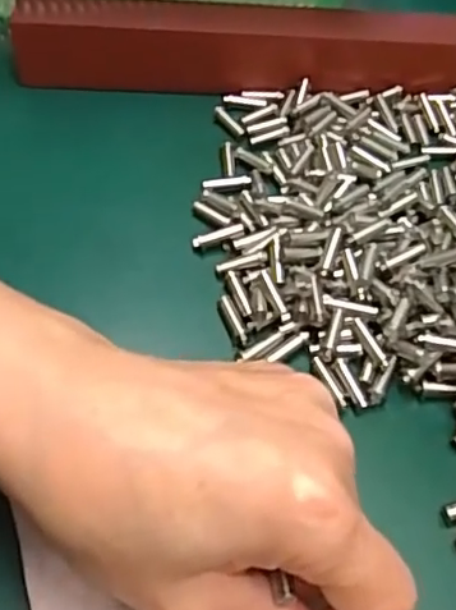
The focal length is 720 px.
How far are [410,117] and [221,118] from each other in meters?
0.10

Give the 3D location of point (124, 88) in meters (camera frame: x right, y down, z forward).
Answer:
(-0.051, -0.109, 0.349)

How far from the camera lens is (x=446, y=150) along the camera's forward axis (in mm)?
336

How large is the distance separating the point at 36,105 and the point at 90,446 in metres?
0.23

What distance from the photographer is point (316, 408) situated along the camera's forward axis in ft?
0.63

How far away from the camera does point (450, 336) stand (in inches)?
10.21

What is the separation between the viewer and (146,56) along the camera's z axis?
33.4 centimetres

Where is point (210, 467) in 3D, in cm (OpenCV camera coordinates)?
(-0.4, 3.6, 17.5)

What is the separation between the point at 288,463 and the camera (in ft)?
0.57

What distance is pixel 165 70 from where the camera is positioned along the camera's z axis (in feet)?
1.12

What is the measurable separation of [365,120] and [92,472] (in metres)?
0.23

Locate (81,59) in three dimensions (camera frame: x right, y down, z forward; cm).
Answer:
(-7.0, -11.8, 33.4)

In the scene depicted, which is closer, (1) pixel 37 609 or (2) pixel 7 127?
(1) pixel 37 609

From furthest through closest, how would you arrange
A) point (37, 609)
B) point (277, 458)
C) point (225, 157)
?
1. point (225, 157)
2. point (37, 609)
3. point (277, 458)

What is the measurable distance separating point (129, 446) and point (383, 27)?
9.85 inches

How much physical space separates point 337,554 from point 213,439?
0.04m

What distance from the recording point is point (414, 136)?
0.34m

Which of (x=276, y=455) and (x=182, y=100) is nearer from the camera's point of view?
(x=276, y=455)

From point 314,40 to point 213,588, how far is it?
24.5cm

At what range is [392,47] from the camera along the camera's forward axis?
33.4 cm

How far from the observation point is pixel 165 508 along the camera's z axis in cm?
17.5

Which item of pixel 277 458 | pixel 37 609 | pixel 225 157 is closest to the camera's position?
pixel 277 458

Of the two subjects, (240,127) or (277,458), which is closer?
(277,458)
